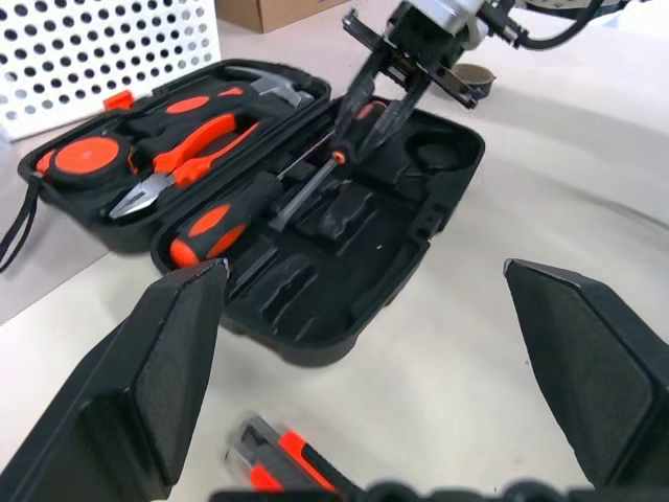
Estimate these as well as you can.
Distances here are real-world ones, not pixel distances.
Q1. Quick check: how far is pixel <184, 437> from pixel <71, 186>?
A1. 27.0 centimeters

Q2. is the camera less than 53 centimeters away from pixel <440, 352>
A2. yes

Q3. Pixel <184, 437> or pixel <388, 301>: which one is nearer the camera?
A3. pixel <184, 437>

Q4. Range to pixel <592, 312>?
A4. 7.0 centimeters

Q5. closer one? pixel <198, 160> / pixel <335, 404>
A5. pixel <335, 404>

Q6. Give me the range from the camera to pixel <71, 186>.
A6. 28.3 centimeters

